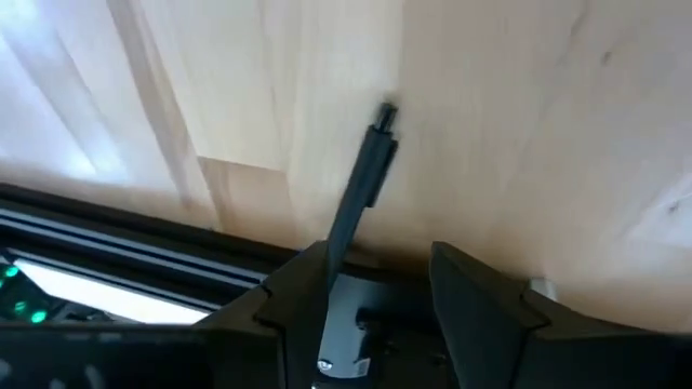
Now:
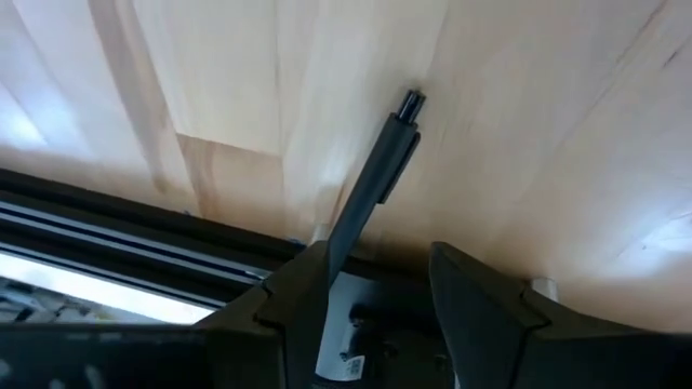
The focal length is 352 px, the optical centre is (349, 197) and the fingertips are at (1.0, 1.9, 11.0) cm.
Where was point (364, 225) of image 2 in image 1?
[357, 227]
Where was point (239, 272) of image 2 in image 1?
[256, 281]
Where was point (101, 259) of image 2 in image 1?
[133, 273]
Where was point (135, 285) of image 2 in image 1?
[165, 297]
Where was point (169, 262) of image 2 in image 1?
[195, 274]
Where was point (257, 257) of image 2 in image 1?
[271, 266]
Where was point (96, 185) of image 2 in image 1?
[136, 207]
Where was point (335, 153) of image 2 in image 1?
[330, 167]
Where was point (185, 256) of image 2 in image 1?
[208, 267]
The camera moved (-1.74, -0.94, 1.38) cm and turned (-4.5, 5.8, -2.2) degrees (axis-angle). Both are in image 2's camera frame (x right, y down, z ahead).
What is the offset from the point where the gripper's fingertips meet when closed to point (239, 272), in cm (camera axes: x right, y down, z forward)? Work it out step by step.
In image 1: (256, 281)
Lens distortion: small
Without the rotation = (256, 281) rotated by (4.5, -5.8, 2.2) degrees = (216, 250)
Disparity in x = 216 - 239 = -23 px
Pixels from centre = 216 - 349 = -133 px
Depth = (focal length * move right - pixels from centre * move ahead) / disparity = (352 * (-1.74) - (-133) * 1.38) / (-23) = (-612.48 - (-183.54)) / (-23) = -428.94 / (-23) = 18.6 cm
Right of the camera = (x - centre x) * depth / focal length = (239 - 349) * 18.6 / 352 = -5.8 cm
Down from the camera = (y - centre y) * depth / focal length = (272 - 197) * 18.6 / 352 = 4.0 cm
Offset = (right, down, depth) - fingertips = (-5.8, 4.0, 18.6) - (1.0, 1.9, 11.0) = (-6.8, 2.1, 7.6) cm
Between the fingers? no
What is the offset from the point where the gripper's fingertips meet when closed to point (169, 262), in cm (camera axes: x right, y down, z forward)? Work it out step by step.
In image 1: (195, 274)
Lens distortion: small
Without the rotation = (195, 274) rotated by (4.5, -5.8, 2.2) degrees = (150, 242)
Disparity in y = 242 - 262 = -20 px
Pixels from centre = 242 - 197 = 45 px
Depth = (focal length * move down - pixels from centre * move ahead) / disparity = (352 * (-0.94) - 45 * 1.38) / (-20) = (-330.88 - 62.1) / (-20) = -392.98 / (-20) = 19.6 cm
Right of the camera = (x - centre x) * depth / focal length = (169 - 349) * 19.6 / 352 = -10.0 cm
Down from the camera = (y - centre y) * depth / focal length = (262 - 197) * 19.6 / 352 = 3.6 cm
Offset = (right, down, depth) - fingertips = (-10.0, 3.6, 19.6) - (1.0, 1.9, 11.0) = (-11.0, 1.7, 8.6) cm
Between the fingers? no
